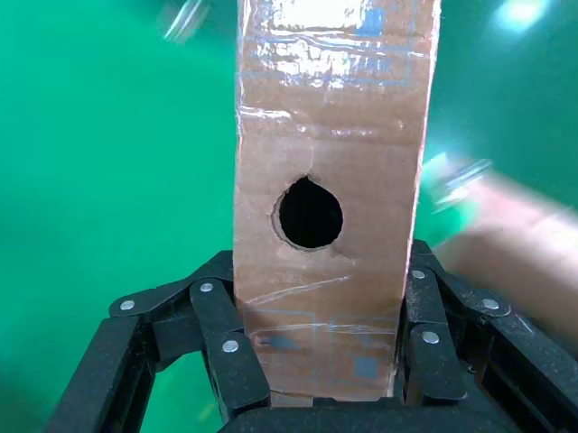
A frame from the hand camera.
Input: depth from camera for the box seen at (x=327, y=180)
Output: Roughly 10.0 centimetres.
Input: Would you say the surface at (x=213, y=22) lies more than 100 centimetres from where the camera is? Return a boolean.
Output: False
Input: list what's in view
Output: black gripper, brown cardboard piece, green surface, blurry hand or arm, blurry clear shiny items
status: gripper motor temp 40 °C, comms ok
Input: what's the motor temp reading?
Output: 40 °C
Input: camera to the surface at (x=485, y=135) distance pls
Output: Roughly 49.9 centimetres.
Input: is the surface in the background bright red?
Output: No, the background surface is green.
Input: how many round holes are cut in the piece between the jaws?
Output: one
